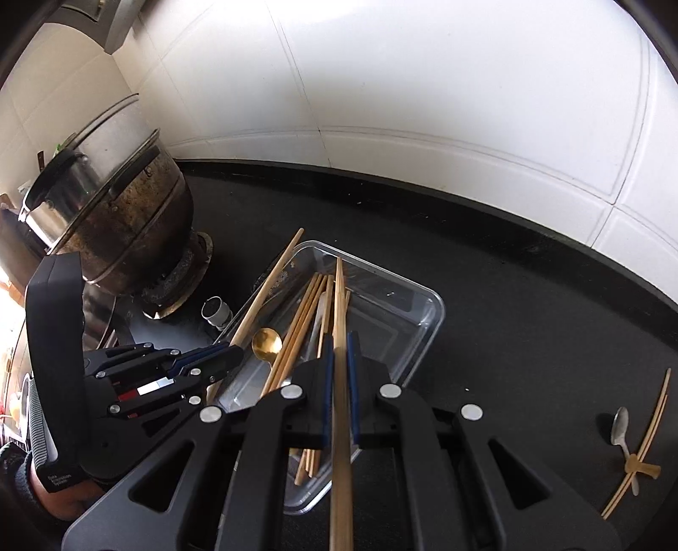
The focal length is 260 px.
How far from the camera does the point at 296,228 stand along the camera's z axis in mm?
406

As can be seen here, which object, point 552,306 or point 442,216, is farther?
point 442,216

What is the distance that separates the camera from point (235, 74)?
1.062ft

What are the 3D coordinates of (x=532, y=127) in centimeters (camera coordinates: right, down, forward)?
(19.4, -15.6, 17.2)

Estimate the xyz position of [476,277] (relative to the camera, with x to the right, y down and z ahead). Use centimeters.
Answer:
(16.4, -0.6, 28.0)

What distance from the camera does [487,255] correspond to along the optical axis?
0.29 meters

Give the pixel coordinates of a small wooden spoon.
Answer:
(642,471)

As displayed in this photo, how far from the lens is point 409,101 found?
0.24 metres

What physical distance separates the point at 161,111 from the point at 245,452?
93.8 centimetres

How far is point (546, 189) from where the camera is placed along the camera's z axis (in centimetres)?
21.1

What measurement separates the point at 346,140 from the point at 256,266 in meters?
0.23

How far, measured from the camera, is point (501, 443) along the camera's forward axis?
0.05 metres

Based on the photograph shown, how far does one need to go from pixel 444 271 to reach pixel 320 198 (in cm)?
24.8

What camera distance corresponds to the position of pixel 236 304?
348 mm

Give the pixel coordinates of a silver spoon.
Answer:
(621,426)

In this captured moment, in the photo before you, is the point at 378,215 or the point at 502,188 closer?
the point at 502,188

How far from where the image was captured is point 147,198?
25.5 cm

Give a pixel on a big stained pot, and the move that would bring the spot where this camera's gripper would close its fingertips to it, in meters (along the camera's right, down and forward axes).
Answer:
[126,216], offset (-0.265, -0.118, 0.108)

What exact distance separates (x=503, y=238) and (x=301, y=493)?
37.4 centimetres

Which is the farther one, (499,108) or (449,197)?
(449,197)
